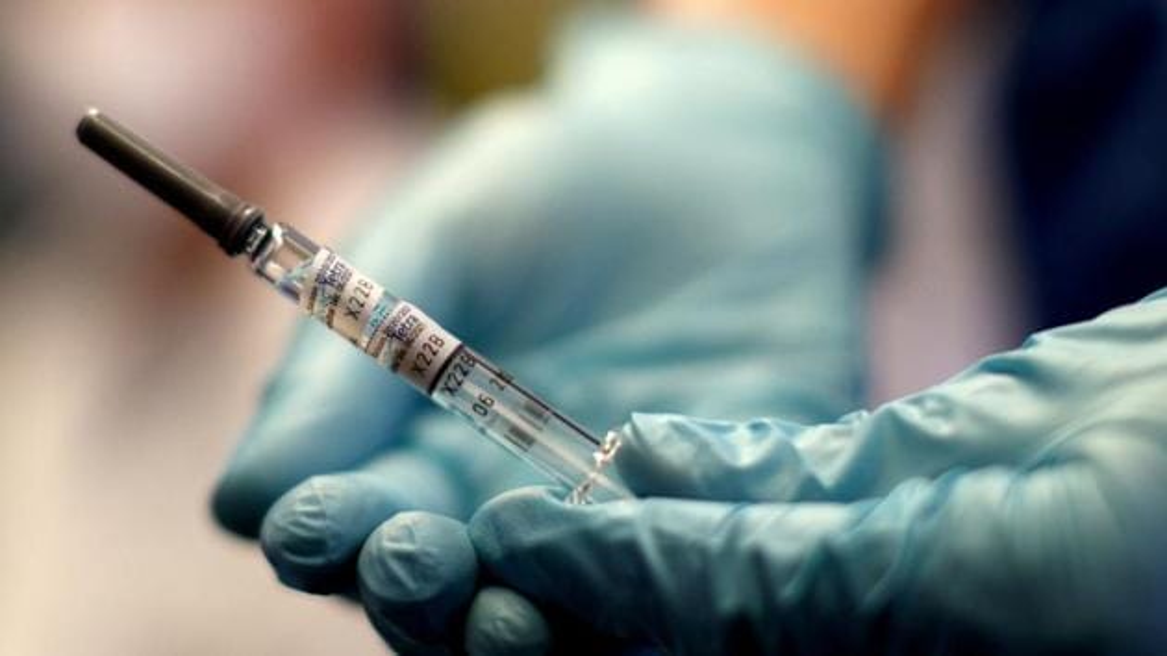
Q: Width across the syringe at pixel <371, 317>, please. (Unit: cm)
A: 0.7 cm
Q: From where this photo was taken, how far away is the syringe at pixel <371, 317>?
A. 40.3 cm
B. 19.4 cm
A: B. 19.4 cm
